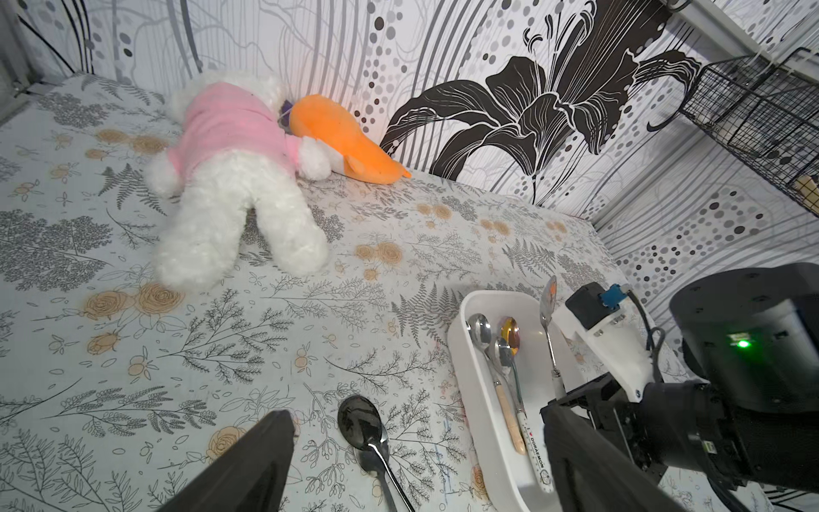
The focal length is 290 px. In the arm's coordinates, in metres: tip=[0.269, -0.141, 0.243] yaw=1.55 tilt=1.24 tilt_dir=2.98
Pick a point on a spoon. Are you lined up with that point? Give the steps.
Spoon: pixel (362, 429)
Spot straight below the gripper: (311, 494)
Gap right in the picture ~ 0.038 m
Gap up in the picture ~ 0.050 m
Picture right, in the arm's axes = (cos(yaw), sin(yaw)) = (cos(1.55), sin(1.55)) = (0.021, 1.000)
Picture up, in the arm's axes = (-sin(yaw), cos(yaw)) = (-1.000, 0.021)
Move = gap right * picture right + gap up * picture up = 0.038 * (0.021, 1.000) + 0.050 * (-1.000, 0.021) = (-0.049, 0.039) m
Goal = tip + move = (0.269, -0.141) + (-0.049, 0.039) = (0.220, -0.102) m
Distance to move = sqrt((-0.049)**2 + 0.039**2) = 0.063 m
Lined up (within 0.02 m)? 0.063 >= 0.02, so no
